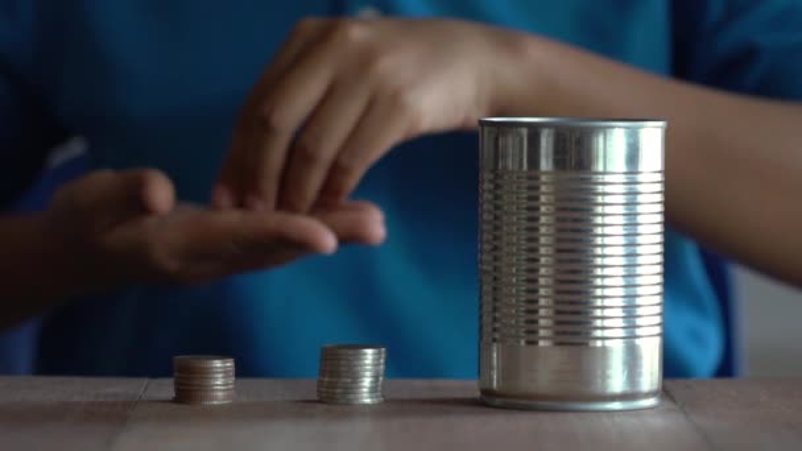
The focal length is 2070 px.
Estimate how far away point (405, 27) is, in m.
1.113
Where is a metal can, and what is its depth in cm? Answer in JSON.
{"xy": [571, 263], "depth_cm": 79.3}
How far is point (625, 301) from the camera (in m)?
0.798
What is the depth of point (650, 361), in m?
0.805
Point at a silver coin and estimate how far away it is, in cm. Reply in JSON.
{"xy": [348, 389], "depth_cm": 82.8}
